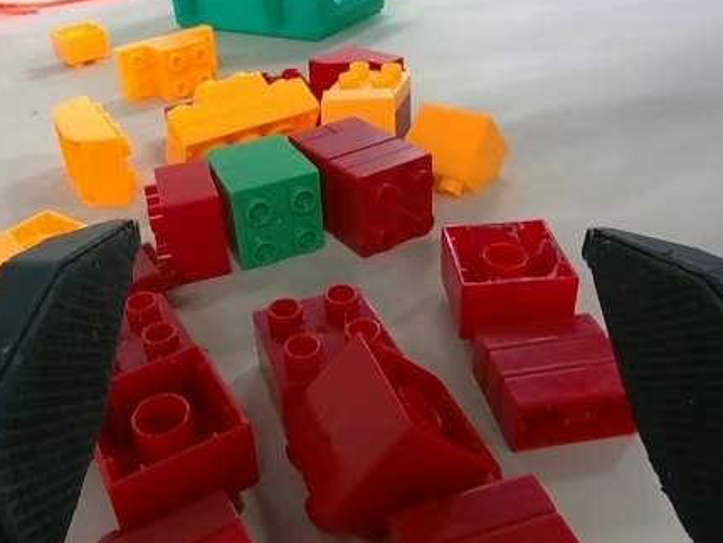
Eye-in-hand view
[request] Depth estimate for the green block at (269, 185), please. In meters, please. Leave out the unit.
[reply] 0.205
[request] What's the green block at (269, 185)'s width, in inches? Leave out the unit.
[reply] 1.2
